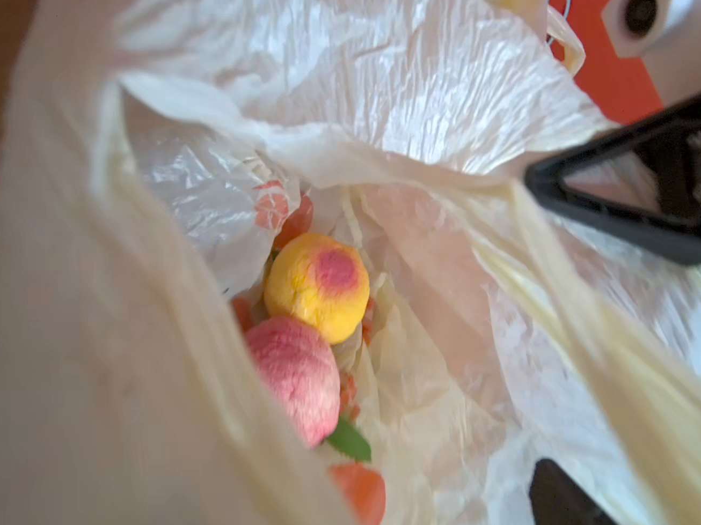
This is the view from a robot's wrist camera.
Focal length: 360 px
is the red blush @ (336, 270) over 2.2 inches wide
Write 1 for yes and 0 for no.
0
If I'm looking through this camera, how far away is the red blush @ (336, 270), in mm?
It's about 218 millimeters away.
